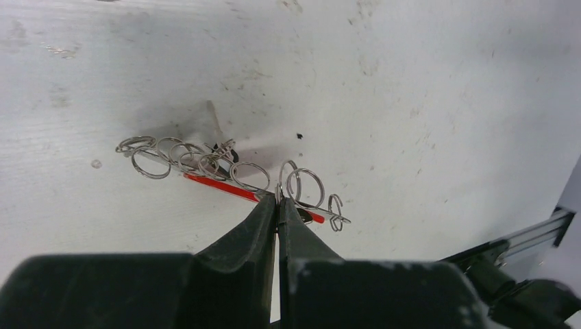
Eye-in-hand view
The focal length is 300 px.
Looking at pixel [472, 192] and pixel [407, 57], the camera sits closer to pixel [407, 57].
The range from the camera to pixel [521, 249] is 59 cm.
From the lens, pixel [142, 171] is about 23 cm away.
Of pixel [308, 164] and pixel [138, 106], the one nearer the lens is pixel [138, 106].
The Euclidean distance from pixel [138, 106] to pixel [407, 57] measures 24 cm.
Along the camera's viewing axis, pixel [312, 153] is 29 cm out.
